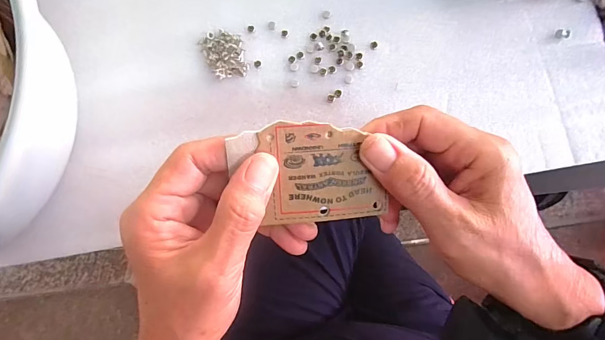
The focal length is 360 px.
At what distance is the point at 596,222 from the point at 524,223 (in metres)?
1.041

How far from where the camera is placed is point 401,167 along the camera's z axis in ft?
0.583

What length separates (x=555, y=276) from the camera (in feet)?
0.593

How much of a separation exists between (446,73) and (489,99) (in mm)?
39

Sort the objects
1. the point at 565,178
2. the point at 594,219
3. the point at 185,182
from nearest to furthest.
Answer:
the point at 185,182 < the point at 565,178 < the point at 594,219

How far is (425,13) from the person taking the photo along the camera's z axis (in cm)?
30.1

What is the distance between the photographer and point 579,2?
0.961 feet

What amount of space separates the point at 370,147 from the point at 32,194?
244 millimetres

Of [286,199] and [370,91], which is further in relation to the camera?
[370,91]

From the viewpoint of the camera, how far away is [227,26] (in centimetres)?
31.1

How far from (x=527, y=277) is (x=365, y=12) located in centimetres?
23.3

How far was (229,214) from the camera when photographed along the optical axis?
0.170 metres

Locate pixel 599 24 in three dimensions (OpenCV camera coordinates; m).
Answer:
(0.238, -0.117, 0.290)

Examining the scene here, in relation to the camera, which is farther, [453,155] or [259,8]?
[259,8]

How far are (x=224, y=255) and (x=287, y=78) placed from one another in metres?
0.178

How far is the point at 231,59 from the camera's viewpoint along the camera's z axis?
11.99 inches

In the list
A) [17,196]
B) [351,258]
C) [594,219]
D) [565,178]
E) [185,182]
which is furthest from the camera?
[594,219]

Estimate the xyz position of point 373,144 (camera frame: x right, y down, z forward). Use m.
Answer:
(0.036, -0.013, 0.181)

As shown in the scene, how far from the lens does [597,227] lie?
3.148ft

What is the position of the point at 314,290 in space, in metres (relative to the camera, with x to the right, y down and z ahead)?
(0.014, 0.142, 0.427)

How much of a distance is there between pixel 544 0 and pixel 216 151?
0.966 ft

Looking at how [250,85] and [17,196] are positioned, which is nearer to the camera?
[17,196]

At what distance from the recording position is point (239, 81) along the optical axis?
304 mm
